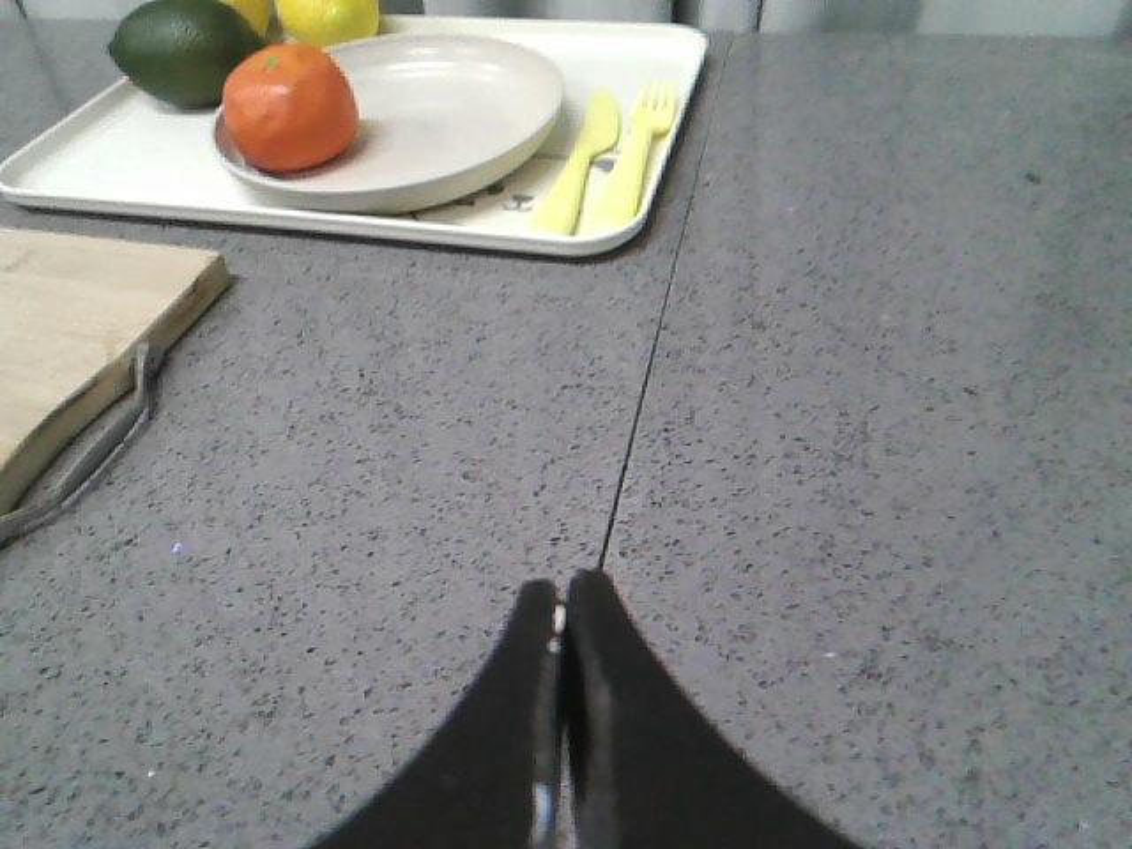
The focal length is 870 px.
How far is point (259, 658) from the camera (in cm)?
27.5
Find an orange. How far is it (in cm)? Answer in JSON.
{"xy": [289, 96], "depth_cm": 46.3}
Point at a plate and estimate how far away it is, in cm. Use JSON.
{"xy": [457, 110], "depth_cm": 55.5}
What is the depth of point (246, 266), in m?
0.443
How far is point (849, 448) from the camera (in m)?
0.322
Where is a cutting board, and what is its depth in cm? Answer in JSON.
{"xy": [84, 299], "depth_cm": 40.1}
